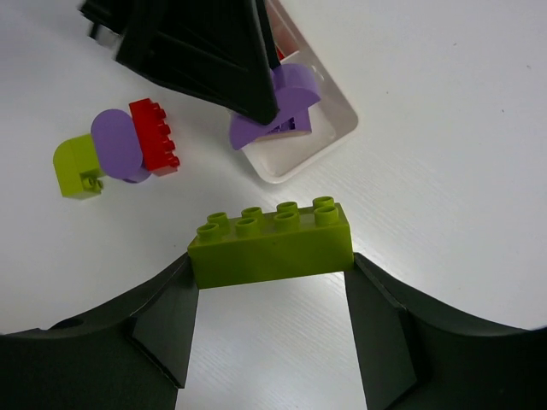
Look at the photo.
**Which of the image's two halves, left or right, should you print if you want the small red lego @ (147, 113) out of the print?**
right

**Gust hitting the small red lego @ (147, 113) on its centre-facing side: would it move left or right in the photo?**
left

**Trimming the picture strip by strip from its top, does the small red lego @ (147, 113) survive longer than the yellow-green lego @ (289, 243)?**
no

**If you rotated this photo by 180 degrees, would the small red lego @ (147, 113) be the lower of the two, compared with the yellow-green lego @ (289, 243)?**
yes

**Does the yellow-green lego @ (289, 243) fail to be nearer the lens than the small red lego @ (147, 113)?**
no

